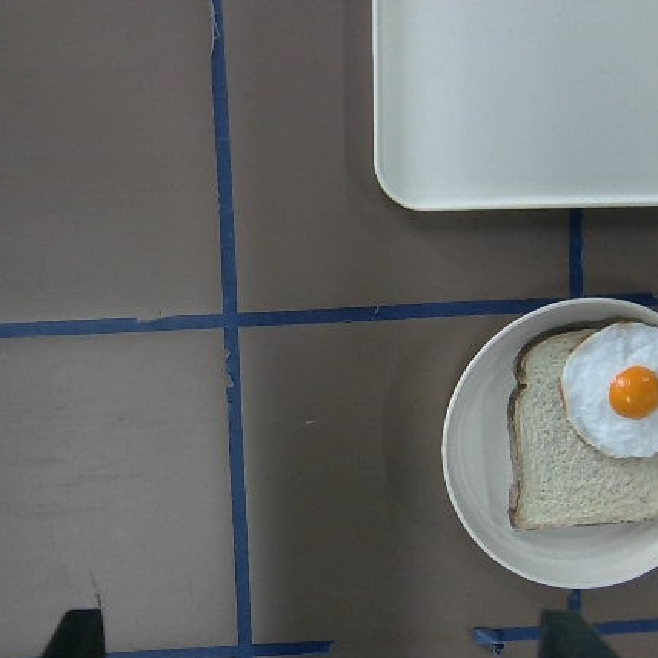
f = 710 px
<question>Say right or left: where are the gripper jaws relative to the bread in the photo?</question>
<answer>Left.</answer>
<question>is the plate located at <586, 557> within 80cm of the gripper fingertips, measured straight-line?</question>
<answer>Yes.</answer>
